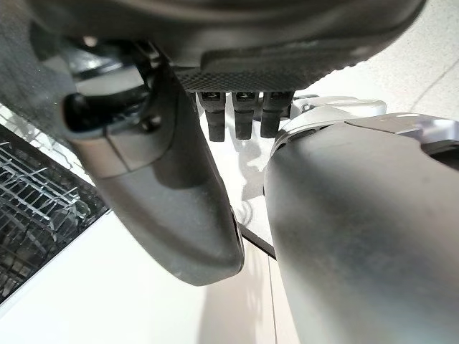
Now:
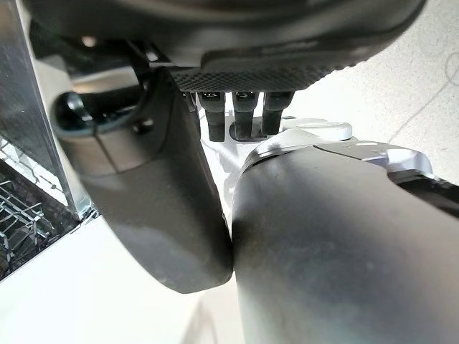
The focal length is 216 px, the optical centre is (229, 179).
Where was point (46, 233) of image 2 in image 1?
[83, 214]
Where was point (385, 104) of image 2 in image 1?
[416, 76]
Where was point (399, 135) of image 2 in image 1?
[430, 109]
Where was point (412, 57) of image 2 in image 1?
[447, 24]
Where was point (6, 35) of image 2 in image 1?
hidden
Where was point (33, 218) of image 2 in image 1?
[70, 201]
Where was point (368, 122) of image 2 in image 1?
[396, 96]
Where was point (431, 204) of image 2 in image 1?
out of view
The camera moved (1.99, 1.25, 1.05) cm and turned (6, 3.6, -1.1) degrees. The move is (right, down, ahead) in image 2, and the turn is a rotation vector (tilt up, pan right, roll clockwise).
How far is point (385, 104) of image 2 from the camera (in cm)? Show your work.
Same point in image 1: (416, 76)
Lens distortion: small
Without the rotation = (416, 76) rotated by (-6, -3.6, 1.1) degrees = (388, 110)
Parallax in y = 110 - 104 = 6 px, too small to triangulate
Depth by eye ≈ 63.8 cm
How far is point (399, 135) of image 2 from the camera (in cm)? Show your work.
Same point in image 1: (430, 109)
Lens distortion: small
Without the rotation = (430, 109) rotated by (-6, -3.6, 1.1) degrees = (402, 140)
Parallax in y = 140 - 135 = 5 px, too small to triangulate
Depth by eye ≈ 66.2 cm
